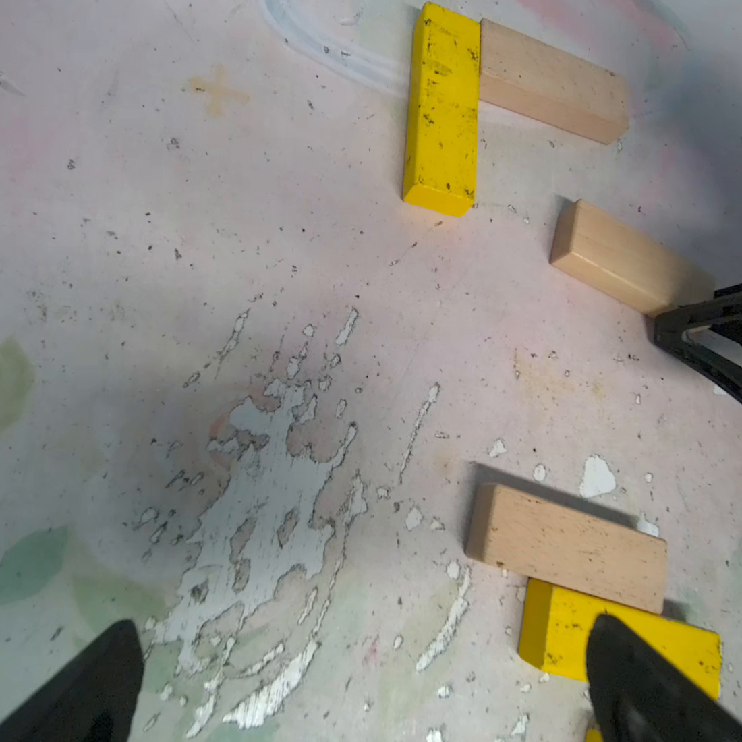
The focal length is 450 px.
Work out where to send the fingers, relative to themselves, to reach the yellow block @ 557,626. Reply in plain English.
Estimate: 75 mm to the right, 75 mm down and 52 mm forward.
